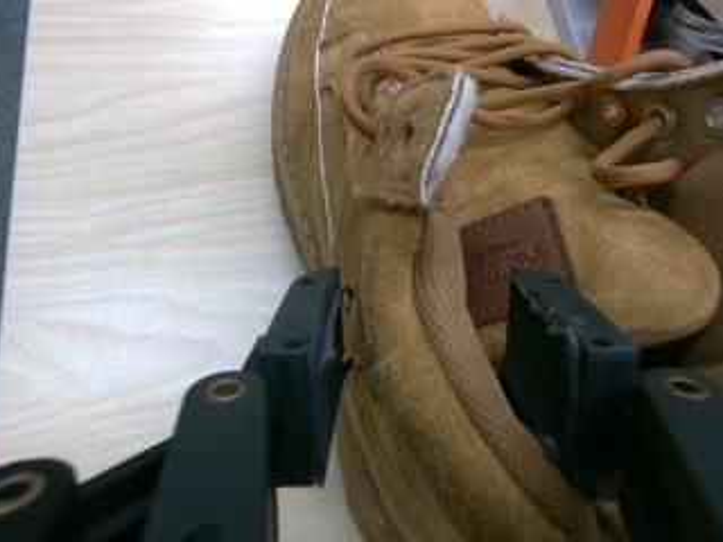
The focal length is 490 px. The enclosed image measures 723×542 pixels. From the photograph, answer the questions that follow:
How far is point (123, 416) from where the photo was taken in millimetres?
192

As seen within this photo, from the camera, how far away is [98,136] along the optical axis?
233 millimetres

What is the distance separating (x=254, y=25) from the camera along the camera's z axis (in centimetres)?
26.7

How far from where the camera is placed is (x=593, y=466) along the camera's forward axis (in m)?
0.07

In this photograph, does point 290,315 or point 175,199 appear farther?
point 175,199

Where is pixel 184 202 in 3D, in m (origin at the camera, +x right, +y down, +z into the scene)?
(-0.080, -0.031, 0.226)

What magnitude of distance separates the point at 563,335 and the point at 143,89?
0.785 feet

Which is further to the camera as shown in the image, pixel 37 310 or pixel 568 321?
pixel 37 310

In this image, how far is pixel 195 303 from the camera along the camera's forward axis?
211 millimetres

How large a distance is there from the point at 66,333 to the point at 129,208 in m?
0.06

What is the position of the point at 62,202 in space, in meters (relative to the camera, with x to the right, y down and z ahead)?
(-0.130, -0.030, 0.220)

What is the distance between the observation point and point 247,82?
0.830 feet

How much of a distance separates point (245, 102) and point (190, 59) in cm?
3.7

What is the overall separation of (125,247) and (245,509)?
0.19 metres

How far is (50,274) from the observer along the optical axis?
0.21 metres

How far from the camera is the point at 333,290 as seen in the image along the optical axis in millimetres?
96

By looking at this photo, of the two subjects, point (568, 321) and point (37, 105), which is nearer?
point (568, 321)
